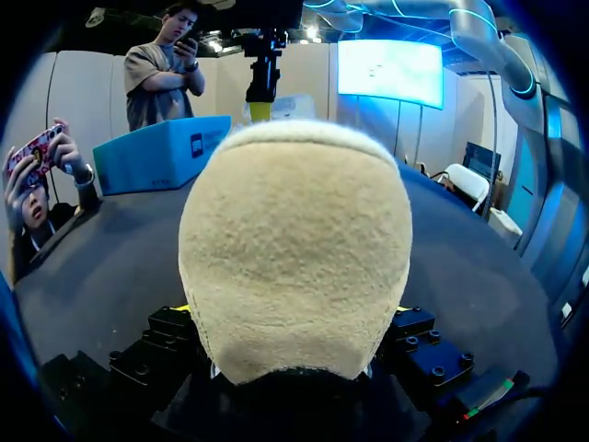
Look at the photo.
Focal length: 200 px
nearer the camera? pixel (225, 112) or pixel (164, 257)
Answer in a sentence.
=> That's pixel (164, 257).
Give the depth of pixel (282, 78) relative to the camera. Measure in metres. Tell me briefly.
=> Around 1.82 m.
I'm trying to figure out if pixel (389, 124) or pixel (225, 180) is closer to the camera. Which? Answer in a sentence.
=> Pixel (225, 180) is closest.
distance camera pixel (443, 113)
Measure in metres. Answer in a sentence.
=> I'd estimate 1.45 m.
